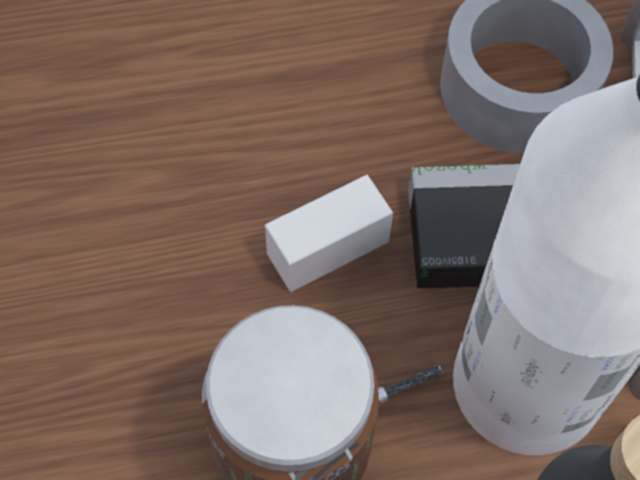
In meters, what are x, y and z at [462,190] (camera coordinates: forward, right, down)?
(0.672, 0.086, -0.030)

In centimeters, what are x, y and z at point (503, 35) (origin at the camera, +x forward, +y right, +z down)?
(75.3, 12.4, -13.8)

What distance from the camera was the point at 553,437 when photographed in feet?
1.965

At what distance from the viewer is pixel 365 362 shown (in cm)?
54.6

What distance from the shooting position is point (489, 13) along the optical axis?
2.368 feet

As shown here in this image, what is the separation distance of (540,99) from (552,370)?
224 mm

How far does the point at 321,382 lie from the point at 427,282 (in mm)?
148

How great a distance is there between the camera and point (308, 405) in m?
0.536

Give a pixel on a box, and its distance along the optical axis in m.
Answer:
(328,232), 0.647 m

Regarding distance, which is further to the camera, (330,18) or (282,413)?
(330,18)

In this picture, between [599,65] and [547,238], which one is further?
[599,65]

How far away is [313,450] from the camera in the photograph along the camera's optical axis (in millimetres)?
525

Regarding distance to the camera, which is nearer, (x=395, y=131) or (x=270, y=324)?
(x=270, y=324)

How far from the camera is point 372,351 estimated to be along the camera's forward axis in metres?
0.656

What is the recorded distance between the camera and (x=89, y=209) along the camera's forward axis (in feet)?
2.289

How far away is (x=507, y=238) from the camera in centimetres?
47.4

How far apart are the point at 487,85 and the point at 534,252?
25.9 cm
